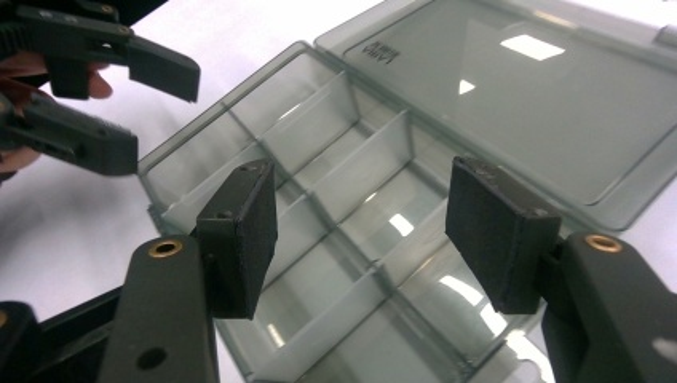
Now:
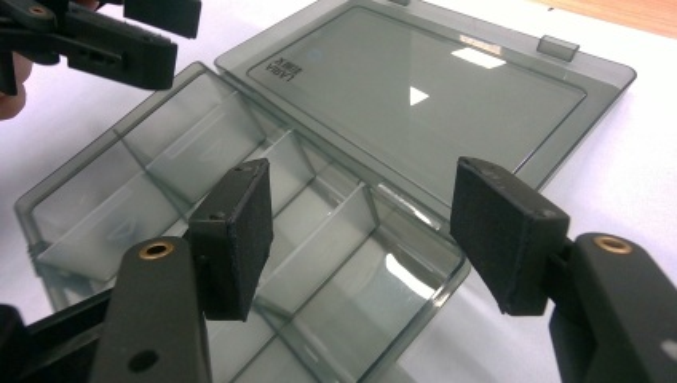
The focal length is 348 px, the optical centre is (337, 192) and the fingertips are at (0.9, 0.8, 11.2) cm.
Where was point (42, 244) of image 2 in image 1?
[160, 205]
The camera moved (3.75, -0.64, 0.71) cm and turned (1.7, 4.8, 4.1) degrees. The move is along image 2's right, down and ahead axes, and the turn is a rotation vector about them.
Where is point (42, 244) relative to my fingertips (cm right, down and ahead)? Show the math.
In image 1: (160, 205)
Lens distortion: small
With the camera's turn undone = (160, 205) rotated by (-1.7, -4.8, -4.1) degrees = (123, 231)
Shift in x = 123 - 42 = 81 px
Pixels from centre = 123 - 337 = -214 px
Depth = (focal length × move right - pixels from centre × move ahead) / shift = (348 × 3.75 - (-214) × 0.71) / 81 = (1305 - (-151.94)) / 81 = 1456.94 / 81 = 18.0 cm
Right of the camera ≈ -15.5 cm
Down from the camera ≈ 2.7 cm
Offset = (right, down, depth) - fingertips = (-15.5, 2.7, 18.0) - (0.9, 0.8, 11.2) = (-16.4, 1.9, 6.8) cm
If I closed now, would that point be between the fingertips? no
